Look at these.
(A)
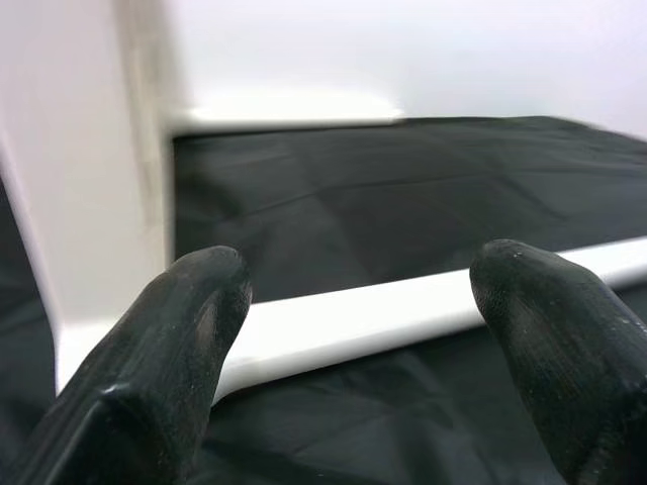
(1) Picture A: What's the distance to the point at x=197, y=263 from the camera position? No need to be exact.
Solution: 8 centimeters
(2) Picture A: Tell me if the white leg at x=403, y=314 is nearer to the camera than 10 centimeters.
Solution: No
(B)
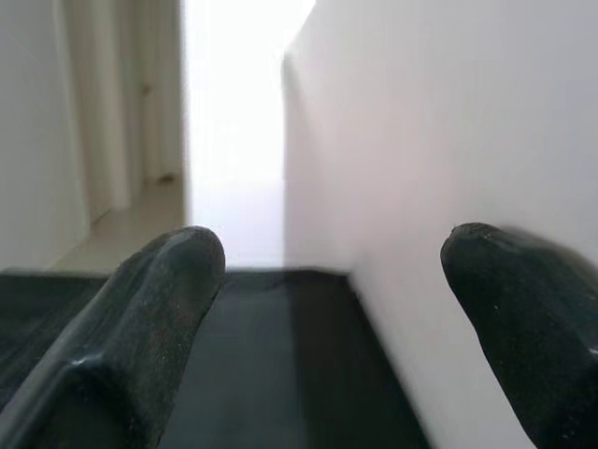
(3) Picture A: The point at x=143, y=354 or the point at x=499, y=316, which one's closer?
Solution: The point at x=143, y=354
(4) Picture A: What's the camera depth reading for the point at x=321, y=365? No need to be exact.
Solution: 20 centimeters
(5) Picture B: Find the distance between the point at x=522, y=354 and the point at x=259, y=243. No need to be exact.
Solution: 53 centimeters
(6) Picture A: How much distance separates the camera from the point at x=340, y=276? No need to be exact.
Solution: 27 centimeters
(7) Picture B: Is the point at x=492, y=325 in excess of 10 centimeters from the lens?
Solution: No
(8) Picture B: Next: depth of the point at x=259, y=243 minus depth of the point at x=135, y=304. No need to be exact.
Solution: 52 centimeters
